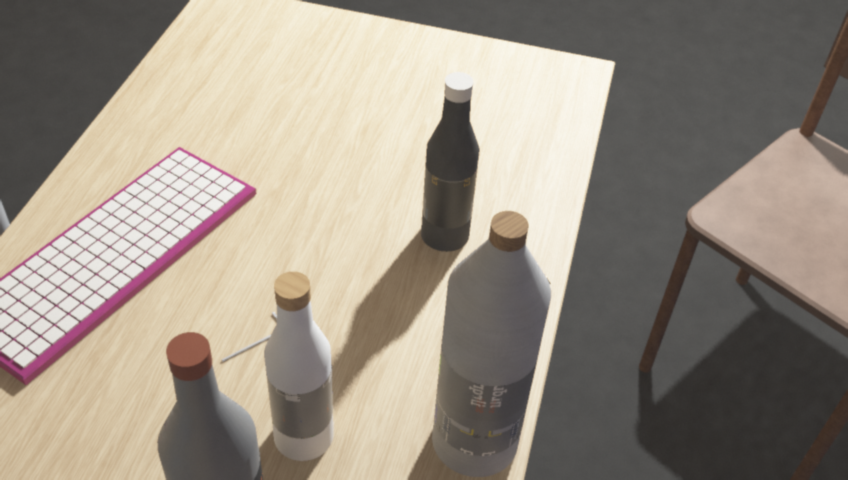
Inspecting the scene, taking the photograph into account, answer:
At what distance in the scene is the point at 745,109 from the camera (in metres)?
2.754

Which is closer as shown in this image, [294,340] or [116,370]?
[294,340]

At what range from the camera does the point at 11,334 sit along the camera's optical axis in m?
1.017

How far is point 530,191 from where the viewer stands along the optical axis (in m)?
1.233

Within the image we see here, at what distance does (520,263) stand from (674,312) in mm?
1545

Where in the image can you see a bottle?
(298, 373)

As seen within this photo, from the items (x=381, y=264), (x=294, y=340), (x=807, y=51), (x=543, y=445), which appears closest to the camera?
(x=294, y=340)

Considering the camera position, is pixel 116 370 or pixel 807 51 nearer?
pixel 116 370

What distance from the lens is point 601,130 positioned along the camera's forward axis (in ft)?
8.722

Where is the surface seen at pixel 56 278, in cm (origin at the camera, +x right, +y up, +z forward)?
(-41.0, -4.3, 107.3)

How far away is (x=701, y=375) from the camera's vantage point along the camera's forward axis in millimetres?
2097

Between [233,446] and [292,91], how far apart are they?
72.5 cm

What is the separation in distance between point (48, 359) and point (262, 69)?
1.814 ft

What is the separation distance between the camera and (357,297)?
3.601 feet

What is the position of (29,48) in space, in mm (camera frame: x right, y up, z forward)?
(-1145, 556, 2790)

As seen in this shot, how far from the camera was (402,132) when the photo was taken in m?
1.301

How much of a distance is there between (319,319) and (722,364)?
1317 millimetres

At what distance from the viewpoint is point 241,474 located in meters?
0.742
